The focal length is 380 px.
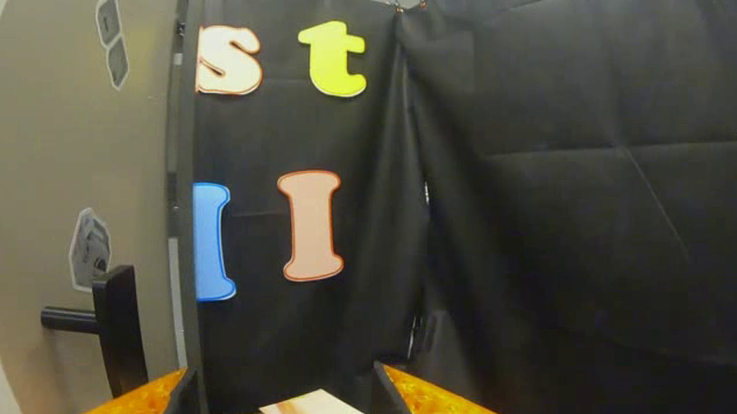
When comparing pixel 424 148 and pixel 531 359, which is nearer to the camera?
pixel 531 359

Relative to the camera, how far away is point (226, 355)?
0.780 m

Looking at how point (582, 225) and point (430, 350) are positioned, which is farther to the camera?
point (430, 350)

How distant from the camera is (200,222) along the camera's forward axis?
0.715 m

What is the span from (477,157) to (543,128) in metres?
0.191

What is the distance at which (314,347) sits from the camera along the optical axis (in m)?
0.931

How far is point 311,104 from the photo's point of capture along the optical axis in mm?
916

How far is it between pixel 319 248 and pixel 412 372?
0.508 metres

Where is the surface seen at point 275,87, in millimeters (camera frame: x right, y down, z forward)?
(-219, -340, 863)

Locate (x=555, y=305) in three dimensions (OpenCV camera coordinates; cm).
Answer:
(38.1, 20.9, 64.7)

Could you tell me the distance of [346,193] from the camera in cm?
97.3

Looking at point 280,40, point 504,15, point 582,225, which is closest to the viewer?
point 582,225

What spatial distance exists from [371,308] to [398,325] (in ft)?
0.312

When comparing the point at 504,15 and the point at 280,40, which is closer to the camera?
the point at 504,15

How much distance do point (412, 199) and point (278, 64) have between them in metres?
0.538

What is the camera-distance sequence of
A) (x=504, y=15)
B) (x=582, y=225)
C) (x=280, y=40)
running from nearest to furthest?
(x=582, y=225)
(x=504, y=15)
(x=280, y=40)

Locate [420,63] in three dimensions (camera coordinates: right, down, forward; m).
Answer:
(0.167, -0.456, 0.983)

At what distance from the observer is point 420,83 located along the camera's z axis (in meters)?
0.991

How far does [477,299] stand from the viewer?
84.7 centimetres

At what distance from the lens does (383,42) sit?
104.4 cm

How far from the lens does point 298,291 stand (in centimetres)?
89.6

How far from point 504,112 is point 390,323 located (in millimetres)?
688

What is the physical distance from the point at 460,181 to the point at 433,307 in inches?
15.65
